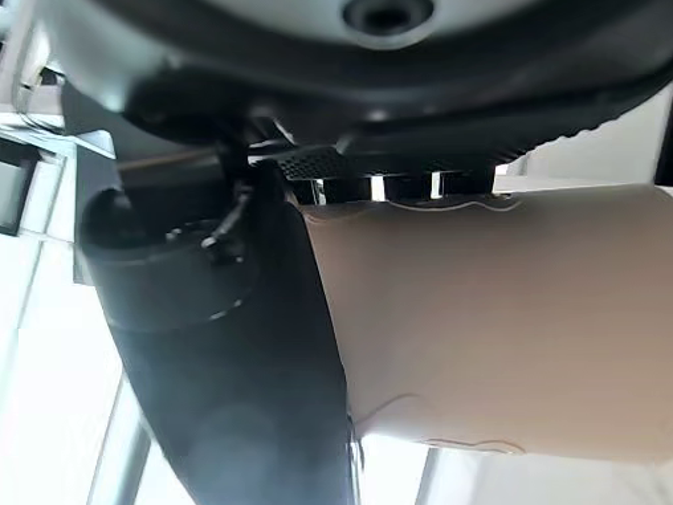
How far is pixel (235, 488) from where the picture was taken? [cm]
7.0 cm.

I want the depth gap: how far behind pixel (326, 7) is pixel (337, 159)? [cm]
3.9 cm.

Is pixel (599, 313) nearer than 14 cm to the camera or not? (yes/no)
Yes.

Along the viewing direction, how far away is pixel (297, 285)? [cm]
6.9 cm.

